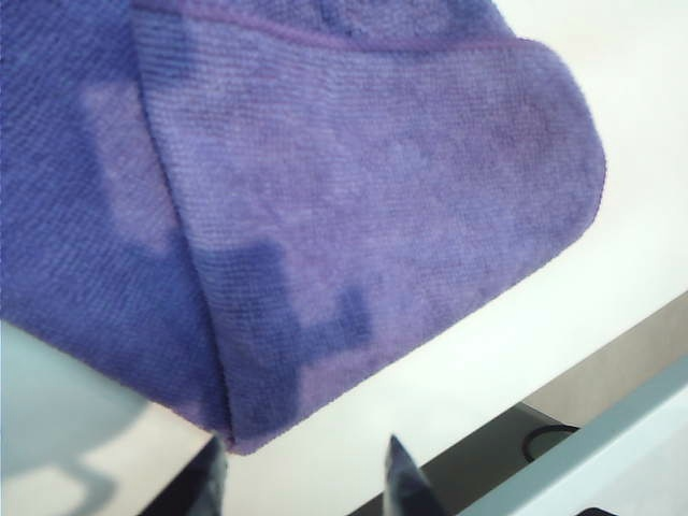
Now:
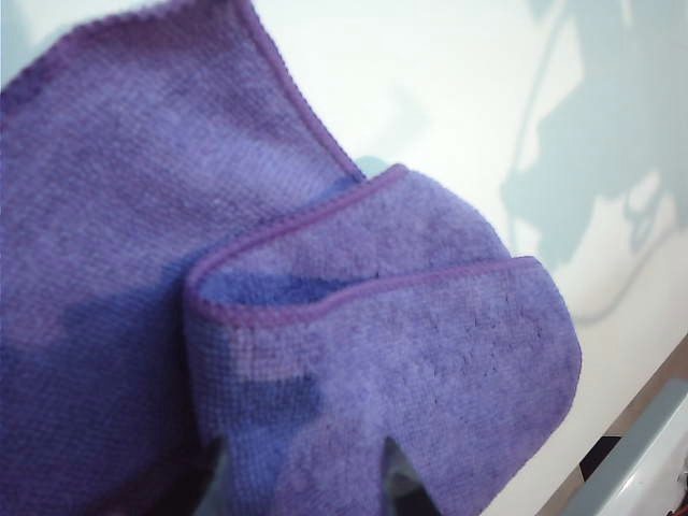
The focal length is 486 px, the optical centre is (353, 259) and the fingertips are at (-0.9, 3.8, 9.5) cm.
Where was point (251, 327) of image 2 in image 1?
[178, 14]
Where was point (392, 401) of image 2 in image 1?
[372, 176]
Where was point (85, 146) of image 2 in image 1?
out of view
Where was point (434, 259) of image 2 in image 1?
[419, 29]
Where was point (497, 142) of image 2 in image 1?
out of view
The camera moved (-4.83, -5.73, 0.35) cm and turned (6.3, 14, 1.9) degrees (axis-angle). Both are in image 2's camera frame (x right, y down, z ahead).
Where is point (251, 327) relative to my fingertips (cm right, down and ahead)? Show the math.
Match in image 1: (178, 14)
Lens distortion: small
With the camera's turn undone = (178, 14) rotated by (-6.3, -14, -1.9) degrees = (33, 60)
Disparity in y = 60 − 327 = -267 px
Pixels from centre = 60 − 259 = -199 px
Depth = (focal length × move down − pixels from centre × move ahead) / disparity = (486 × (-5.73) − (-199) × 0.35) / (-267) = (-2784.78 − (-69.65)) / (-267) = -2715.13 / (-267) = 10.2 cm
Right of the camera = (x − centre x) × depth / focal length = (251 − 353) × 10.2 / 486 = -2.1 cm
Down from the camera = (y − centre y) × depth / focal length = (327 − 259) × 10.2 / 486 = 1.4 cm
Offset = (right, down, depth) − fingertips = (-2.1, 1.4, 10.2) − (-0.9, 3.8, 9.5) = (-1.2, -2.4, 0.7) cm
If I closed now, would that point be between the fingertips? no
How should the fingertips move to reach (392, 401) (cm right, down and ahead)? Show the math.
Match in image 1: (372, 176)
Lens distortion: small
With the camera's turn undone = (372, 176) rotated by (-6.3, -14, -1.9) degrees = (250, 231)
Disparity in y = 231 − 401 = -170 px
Pixels from centre = 231 − 259 = -28 px
Depth = (focal length × move down − pixels from centre × move ahead) / disparity = (486 × (-5.73) − (-28) × 0.35) / (-170) = (-2784.78 − (-9.8)) / (-170) = -2774.98 / (-170) = 16.3 cm
Right of the camera = (x − centre x) × depth / focal length = (392 − 353) × 16.3 / 486 = 1.3 cm
Down from the camera = (y − centre y) × depth / focal length = (401 − 259) × 16.3 / 486 = 4.8 cm
Offset = (right, down, depth) − fingertips = (1.3, 4.8, 16.3) − (-0.9, 3.8, 9.5) = (2.2, 1.0, 6.8) cm
If I closed now, would that point be between the fingertips? no
